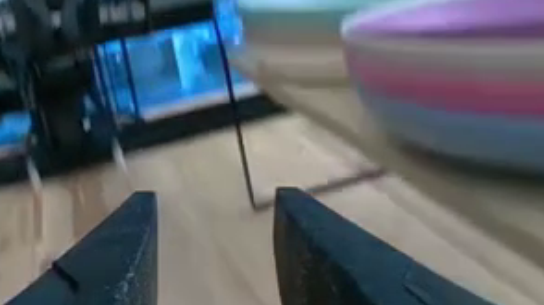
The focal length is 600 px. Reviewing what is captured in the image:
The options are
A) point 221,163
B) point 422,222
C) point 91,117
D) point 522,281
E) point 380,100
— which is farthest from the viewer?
point 91,117

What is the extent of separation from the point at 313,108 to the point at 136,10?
29.7 cm

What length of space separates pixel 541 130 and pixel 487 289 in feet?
0.82

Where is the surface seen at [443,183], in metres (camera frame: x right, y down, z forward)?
(0.063, 0.011, 0.245)

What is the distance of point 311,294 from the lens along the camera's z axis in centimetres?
8.8

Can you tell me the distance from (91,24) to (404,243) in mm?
340

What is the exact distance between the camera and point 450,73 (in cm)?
20.7

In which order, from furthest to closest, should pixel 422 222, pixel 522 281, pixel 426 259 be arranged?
1. pixel 422 222
2. pixel 426 259
3. pixel 522 281

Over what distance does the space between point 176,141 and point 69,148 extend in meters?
0.14

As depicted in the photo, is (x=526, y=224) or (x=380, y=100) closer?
(x=526, y=224)

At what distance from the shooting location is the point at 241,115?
0.80 meters

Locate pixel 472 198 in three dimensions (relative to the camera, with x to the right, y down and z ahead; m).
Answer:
(0.070, 0.016, 0.232)

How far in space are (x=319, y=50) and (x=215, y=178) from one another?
286 mm

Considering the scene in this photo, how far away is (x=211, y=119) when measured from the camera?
812 mm

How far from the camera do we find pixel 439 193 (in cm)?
24.8

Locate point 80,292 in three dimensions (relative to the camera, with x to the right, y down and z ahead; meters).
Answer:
(-0.021, 0.016, 0.065)

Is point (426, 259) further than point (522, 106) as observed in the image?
Yes

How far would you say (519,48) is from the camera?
0.643 feet

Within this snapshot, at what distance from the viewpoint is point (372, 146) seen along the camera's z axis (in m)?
0.29

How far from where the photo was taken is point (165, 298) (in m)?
0.46

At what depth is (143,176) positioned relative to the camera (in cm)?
68.2

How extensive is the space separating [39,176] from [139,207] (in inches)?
26.56
